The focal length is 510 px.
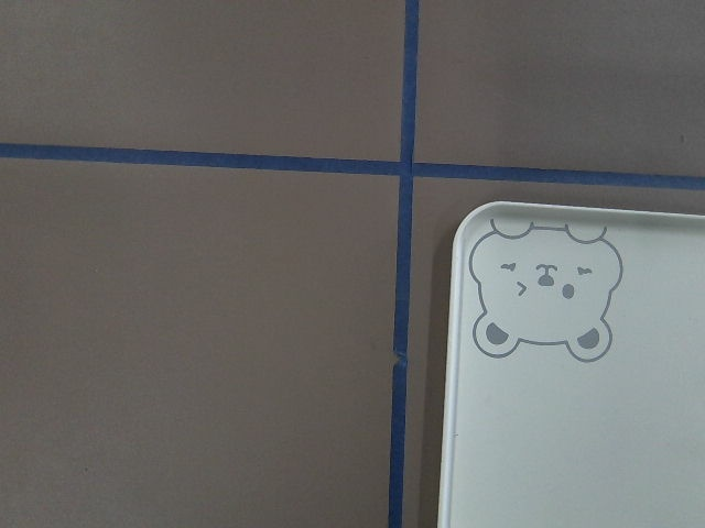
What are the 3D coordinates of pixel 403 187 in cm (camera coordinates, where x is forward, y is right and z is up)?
(36.6, 3.6, 5.7)

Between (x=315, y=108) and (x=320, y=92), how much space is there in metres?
0.011

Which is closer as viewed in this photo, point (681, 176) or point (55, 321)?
point (55, 321)

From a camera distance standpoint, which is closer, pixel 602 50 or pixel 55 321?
pixel 55 321

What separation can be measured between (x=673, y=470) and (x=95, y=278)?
0.435 m

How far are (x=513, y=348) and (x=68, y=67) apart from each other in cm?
36.9

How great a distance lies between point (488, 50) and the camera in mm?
371

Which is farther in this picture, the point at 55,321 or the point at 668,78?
the point at 668,78

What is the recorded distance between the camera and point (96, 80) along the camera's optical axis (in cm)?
35.6

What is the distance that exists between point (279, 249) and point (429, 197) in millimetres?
113

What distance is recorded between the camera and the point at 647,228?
1.223 ft

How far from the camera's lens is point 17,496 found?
13.71 inches

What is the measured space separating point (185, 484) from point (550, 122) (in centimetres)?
36.5

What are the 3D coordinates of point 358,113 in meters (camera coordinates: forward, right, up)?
(0.365, 0.004, 0.109)

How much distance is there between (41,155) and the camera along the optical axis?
35.3 centimetres

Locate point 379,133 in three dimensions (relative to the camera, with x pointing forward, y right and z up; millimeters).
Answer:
(366, 19, 95)

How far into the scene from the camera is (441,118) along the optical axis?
14.50 inches

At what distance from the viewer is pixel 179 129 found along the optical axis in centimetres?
35.8

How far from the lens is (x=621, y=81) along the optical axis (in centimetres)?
37.6

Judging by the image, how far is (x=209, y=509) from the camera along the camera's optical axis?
0.355 m

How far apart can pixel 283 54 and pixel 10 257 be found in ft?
0.774
